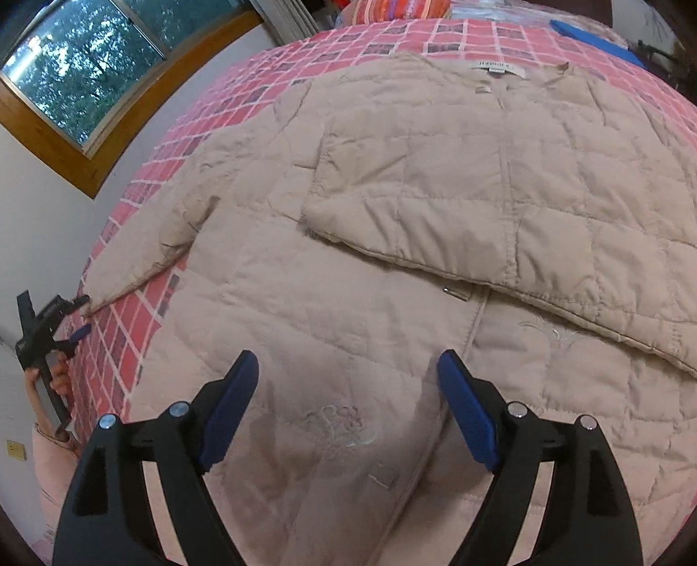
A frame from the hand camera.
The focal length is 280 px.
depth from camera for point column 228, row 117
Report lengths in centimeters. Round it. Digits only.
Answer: 37
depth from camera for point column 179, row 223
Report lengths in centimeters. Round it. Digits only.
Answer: 26
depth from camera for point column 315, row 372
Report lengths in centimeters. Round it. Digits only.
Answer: 15
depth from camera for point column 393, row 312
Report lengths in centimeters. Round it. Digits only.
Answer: 15
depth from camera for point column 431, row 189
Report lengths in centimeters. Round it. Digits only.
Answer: 17
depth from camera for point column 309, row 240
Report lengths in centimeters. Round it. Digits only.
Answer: 19
